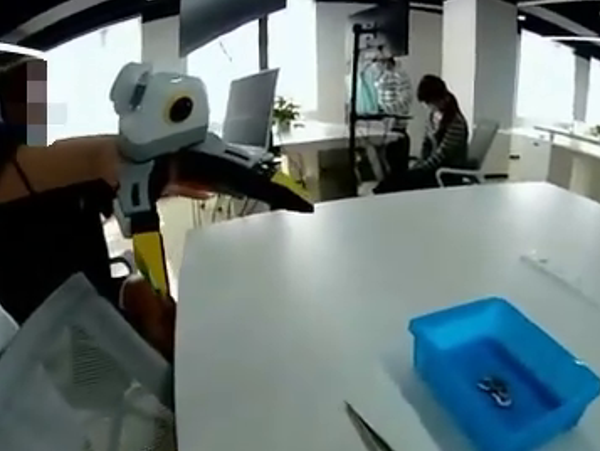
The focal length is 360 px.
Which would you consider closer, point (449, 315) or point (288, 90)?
point (449, 315)

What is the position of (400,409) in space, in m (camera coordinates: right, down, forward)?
(0.088, 0.168, 0.283)

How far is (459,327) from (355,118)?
72.96 inches

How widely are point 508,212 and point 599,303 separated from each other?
1.363ft

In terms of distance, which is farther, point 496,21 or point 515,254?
point 496,21

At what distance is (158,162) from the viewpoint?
291 millimetres

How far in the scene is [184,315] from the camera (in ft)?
1.608

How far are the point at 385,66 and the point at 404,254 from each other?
1.807m

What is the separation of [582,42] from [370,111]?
490.2 cm

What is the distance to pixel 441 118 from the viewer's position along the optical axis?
2.050 meters

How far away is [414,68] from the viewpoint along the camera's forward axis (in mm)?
4143

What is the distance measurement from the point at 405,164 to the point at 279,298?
2284mm

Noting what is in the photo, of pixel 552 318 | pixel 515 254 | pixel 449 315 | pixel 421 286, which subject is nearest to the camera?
pixel 449 315

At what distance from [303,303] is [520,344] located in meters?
0.286

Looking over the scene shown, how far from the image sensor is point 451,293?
45.6cm

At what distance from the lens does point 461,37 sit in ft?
11.751

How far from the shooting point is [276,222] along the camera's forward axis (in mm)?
817

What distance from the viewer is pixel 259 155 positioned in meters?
0.338

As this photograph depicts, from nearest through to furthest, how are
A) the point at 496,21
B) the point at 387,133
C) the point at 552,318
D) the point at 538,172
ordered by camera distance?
the point at 552,318 → the point at 387,133 → the point at 538,172 → the point at 496,21

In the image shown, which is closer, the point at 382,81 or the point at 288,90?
the point at 382,81

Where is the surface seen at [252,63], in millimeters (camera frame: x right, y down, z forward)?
(-652, -1921, 3891)

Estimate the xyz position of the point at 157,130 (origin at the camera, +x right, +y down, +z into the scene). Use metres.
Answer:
(-0.121, -0.082, 0.271)

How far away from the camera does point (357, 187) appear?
2.502 metres
